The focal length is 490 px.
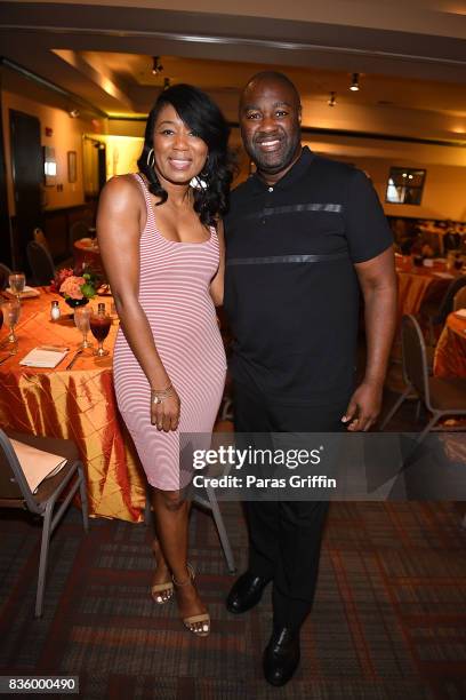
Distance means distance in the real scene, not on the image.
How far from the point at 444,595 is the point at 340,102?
37.1ft

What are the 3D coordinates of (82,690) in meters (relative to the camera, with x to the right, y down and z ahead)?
(-0.53, 1.21, 1.74)

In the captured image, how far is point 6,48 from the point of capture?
5.83 meters

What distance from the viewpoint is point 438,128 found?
12.2 metres

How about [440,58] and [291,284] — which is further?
[440,58]

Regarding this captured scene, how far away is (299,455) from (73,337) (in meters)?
1.45

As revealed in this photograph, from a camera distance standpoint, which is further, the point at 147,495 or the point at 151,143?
the point at 147,495

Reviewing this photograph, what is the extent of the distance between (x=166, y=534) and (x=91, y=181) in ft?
41.4

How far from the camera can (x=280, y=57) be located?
5.62 m

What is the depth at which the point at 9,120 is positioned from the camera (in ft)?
24.2

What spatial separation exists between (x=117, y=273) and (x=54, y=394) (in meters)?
1.03

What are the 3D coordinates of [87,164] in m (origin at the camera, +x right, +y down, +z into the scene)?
(-3.61, -4.60, 12.17)

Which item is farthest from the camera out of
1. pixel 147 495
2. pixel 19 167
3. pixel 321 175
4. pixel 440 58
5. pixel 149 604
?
pixel 19 167

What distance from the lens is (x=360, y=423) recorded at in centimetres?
167

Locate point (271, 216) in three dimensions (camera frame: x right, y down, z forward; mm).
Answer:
(125, -436, 1609)

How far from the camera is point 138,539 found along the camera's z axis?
248 centimetres

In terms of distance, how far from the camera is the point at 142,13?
4387mm

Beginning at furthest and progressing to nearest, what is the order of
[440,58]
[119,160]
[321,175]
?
1. [119,160]
2. [440,58]
3. [321,175]

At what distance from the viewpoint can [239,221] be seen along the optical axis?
1702 mm

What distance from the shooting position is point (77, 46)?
5414 millimetres

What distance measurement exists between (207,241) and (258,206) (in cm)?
21

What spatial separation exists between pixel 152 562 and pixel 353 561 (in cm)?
97
